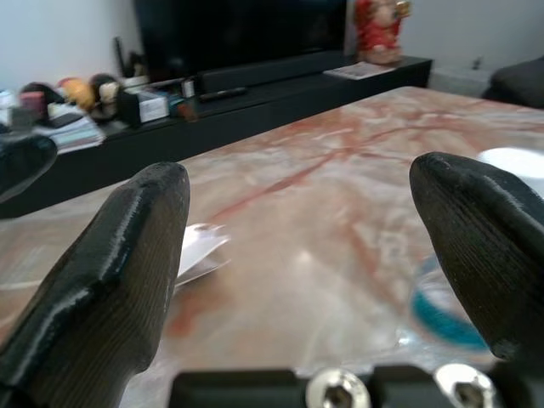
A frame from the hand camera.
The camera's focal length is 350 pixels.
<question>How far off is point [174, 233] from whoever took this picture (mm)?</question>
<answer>About 84 millimeters.</answer>
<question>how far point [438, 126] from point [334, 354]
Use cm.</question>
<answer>About 44.8 centimeters.</answer>
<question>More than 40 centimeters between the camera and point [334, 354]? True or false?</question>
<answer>False.</answer>
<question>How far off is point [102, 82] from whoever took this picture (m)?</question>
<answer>About 1.191 meters.</answer>
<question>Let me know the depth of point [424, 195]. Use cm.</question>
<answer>About 9.2 centimeters.</answer>
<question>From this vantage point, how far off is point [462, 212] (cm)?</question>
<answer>About 7.3 centimeters.</answer>
